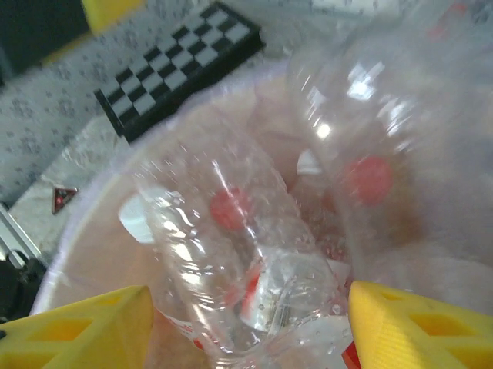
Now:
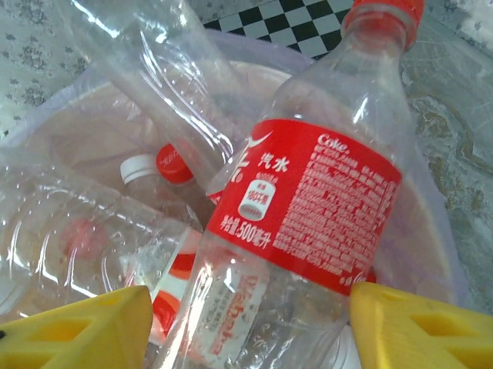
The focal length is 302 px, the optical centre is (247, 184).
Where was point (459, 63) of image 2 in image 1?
[320, 25]
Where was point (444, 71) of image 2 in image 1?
[312, 35]
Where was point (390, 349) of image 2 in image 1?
on the gripper
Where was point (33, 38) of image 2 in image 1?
out of view
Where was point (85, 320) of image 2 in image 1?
on the gripper
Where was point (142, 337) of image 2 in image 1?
on the gripper
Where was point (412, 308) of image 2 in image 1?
on the gripper
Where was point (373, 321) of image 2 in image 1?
on the gripper
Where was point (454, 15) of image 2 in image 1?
out of view
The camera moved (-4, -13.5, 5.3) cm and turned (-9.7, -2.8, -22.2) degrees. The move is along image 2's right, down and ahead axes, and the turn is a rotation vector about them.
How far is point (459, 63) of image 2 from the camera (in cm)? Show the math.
Match in image 1: (320, 25)
Lens distortion: small
Corrected for the turn = (320, 25) rotated by (9.7, 2.8, 22.2) degrees = (416, 0)
Parallax in y = 0 − 63 = -63 px
Pixels from centre = 0 − 184 = -184 px
Depth = (focal length × move down − pixels from centre × move ahead) ÷ parallax = (302 × (-13.5) − (-184) × 5.3) ÷ (-63) = (-4077 − (-975.2)) ÷ (-63) = -3101.8 ÷ (-63) = 49.2 cm
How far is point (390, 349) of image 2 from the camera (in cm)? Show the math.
Match in image 1: it moves with the camera, so can't triangulate
Estimated depth ≈ 6.4 cm
